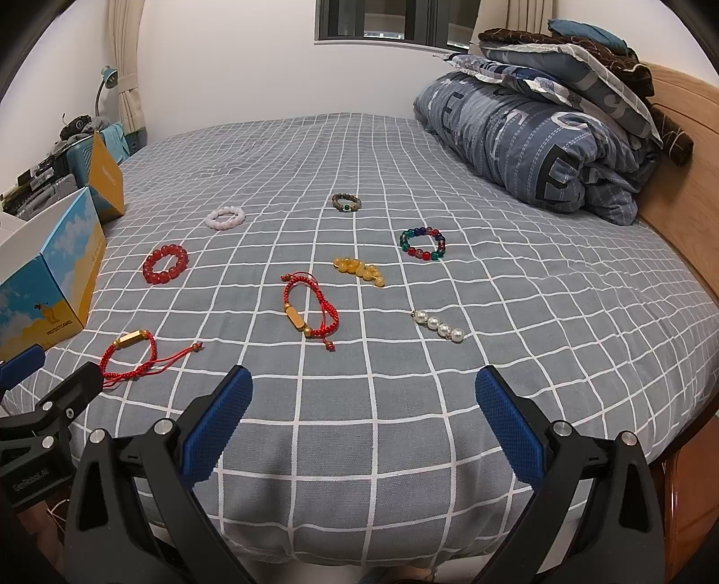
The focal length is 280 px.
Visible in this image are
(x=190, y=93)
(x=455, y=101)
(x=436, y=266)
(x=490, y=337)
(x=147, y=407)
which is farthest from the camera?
(x=190, y=93)

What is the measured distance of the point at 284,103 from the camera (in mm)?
996

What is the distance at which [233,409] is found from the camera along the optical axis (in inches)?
3.44

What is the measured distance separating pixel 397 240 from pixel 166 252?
1.035ft

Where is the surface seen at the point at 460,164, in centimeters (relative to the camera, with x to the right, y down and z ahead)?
(28.5, -39.3, 74.9)

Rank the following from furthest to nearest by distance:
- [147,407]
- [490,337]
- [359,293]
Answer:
[359,293] → [490,337] → [147,407]

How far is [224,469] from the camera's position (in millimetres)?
128

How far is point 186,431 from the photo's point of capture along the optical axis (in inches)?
2.43

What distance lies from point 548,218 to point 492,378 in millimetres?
470

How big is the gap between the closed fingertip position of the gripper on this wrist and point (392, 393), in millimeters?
62

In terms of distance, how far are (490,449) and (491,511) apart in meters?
0.043

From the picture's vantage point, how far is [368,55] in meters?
0.874

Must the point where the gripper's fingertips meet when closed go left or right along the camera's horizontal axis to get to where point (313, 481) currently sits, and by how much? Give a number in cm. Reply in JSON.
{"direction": "left", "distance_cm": 3.3}

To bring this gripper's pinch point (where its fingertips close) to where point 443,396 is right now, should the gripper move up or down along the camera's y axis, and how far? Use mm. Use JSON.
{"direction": "down", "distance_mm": 36}

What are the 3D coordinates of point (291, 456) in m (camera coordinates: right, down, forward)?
(-0.046, 0.098, 0.141)

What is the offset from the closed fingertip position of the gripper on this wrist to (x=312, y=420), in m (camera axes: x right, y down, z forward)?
(-0.036, 0.045, 0.030)

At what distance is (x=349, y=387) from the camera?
0.182 m

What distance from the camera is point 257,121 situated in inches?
40.00

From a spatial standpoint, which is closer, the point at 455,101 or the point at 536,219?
the point at 536,219

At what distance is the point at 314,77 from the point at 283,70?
149 mm

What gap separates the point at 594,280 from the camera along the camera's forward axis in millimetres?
279

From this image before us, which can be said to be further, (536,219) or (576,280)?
(536,219)

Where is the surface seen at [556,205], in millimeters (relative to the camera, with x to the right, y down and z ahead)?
(396, -183, 461)

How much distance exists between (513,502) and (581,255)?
367mm

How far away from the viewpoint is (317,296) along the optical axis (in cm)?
25.7

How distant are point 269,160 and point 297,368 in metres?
0.707
